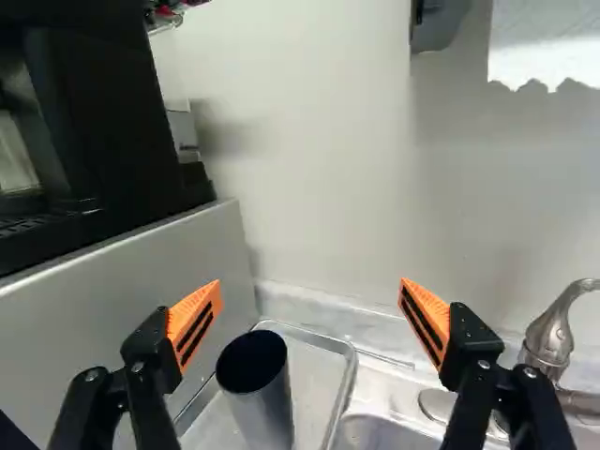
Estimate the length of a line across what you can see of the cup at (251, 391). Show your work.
True span ~ 8.0 cm
Endpoints: (224, 394), (290, 388)
Span in the image = sqrt((290 - 224)**2 + (394 - 388)**2) = 66 px
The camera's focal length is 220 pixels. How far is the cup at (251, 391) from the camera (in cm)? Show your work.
Depth = focal length * true span / span in the image = 220 * 8.0 / 66 = 26.7 cm
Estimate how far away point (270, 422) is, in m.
0.276
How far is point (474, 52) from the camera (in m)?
0.276
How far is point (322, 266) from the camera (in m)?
0.489
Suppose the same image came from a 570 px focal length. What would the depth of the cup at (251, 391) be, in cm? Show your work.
Depth = focal length * true span / span in the image = 570 * 8.0 / 66 = 69.1 cm
